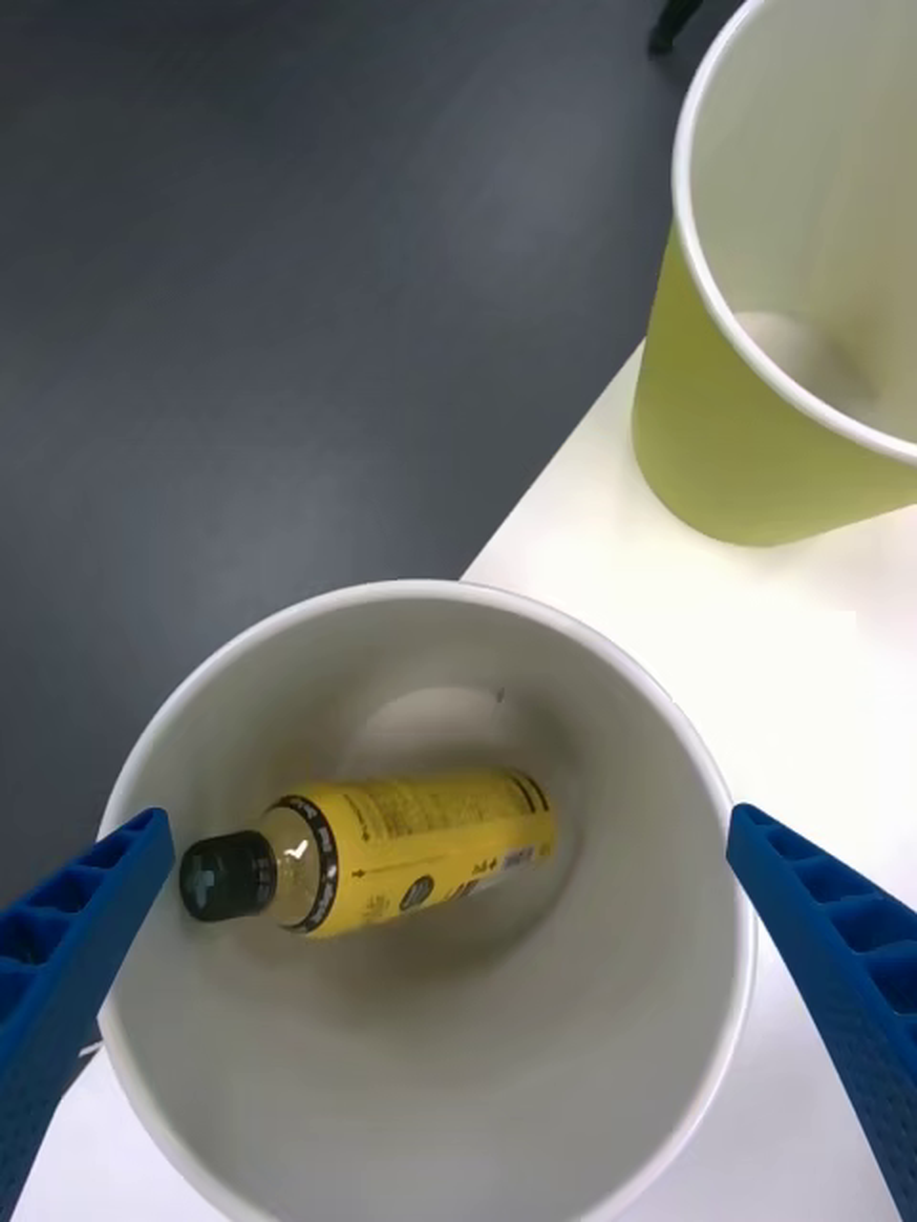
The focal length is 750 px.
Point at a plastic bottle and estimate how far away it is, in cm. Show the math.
Position in the image: (392, 850)
Endpoints: (348, 785), (384, 923)
Size in pixels = √((384 − 348)² + (923 − 785)²) = 143 px
Real size ≈ 6.1 cm
Depth = focal length × real size ÷ size in pixels = 750 × 6.1 ÷ 143 = 32.0 cm
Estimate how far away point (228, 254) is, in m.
1.303
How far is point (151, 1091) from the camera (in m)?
0.226
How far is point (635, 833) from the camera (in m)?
0.329
